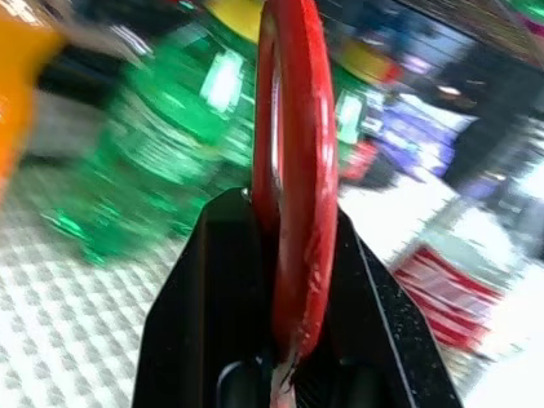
**Question:** How far is the opener at x=292, y=141 from where the picture was taken?
[A] 109 mm [B] 57 mm
**Answer:** B

**Question:** Which one is deeper in the image, the point at x=182, y=178 or the point at x=367, y=92?
[A] the point at x=367, y=92 [B] the point at x=182, y=178
**Answer:** A

**Question:** Check whether the distance from the camera to the point at x=416, y=264 exceeds 500 mm.
[A] No [B] Yes
**Answer:** A

**Question:** What's the z-distance of the point at x=485, y=276 from the camera?
[A] 378 mm [B] 250 mm
**Answer:** B

**Question:** Give an estimate of the distance between the opener at x=292, y=141 and the point at x=416, y=264.
[A] 211 mm [B] 101 mm
**Answer:** A

**Question:** i need the depth for the point at x=38, y=217
[A] 137 mm [B] 191 mm [C] 97 mm [D] 268 mm
**Answer:** D

**Question:** Could you check if the point at x=184, y=186 is closer to the camera than 200 mm?
[A] Yes [B] No
**Answer:** B

